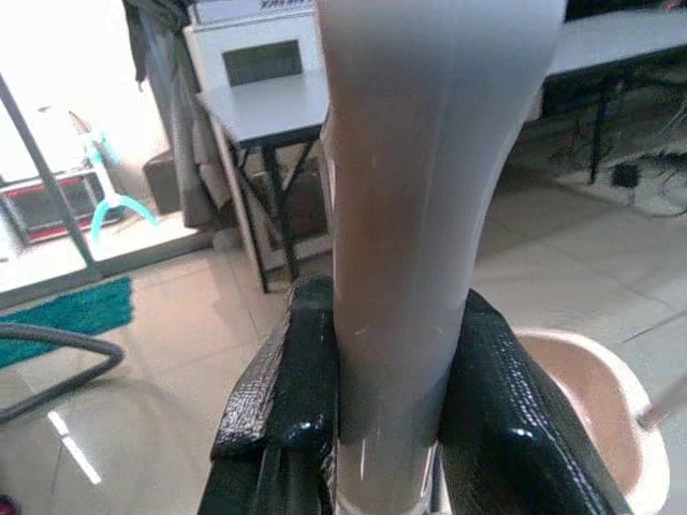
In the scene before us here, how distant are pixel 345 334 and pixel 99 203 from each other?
1.620 metres

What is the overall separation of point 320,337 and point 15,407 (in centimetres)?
126.6

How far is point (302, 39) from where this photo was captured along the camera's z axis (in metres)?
1.122

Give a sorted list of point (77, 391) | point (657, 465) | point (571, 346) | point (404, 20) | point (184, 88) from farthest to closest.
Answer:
point (184, 88) > point (77, 391) > point (571, 346) > point (657, 465) > point (404, 20)

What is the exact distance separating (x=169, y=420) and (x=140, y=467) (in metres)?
0.110

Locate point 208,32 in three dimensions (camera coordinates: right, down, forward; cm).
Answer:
(-33.3, -54.1, 103.7)

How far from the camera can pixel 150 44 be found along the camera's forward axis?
4.127ft

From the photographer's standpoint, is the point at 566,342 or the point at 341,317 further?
the point at 566,342

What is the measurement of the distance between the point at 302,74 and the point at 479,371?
1188mm

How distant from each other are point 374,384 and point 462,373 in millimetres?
14

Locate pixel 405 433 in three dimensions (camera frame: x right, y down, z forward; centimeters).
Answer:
(1.0, 3.0, 7.5)

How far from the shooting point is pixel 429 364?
67mm

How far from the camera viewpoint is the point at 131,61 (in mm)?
1251

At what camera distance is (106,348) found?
0.978m

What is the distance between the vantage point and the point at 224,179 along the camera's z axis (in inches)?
53.12

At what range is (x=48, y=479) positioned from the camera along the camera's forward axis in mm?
888

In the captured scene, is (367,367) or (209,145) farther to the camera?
(209,145)

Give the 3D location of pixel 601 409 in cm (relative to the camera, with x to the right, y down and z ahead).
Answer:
(26.9, 16.0, 46.0)

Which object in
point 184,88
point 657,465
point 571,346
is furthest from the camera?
point 184,88

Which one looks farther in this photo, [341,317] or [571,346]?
[571,346]

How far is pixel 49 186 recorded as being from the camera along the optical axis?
4.224 ft

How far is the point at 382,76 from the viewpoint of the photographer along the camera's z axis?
0.063 metres
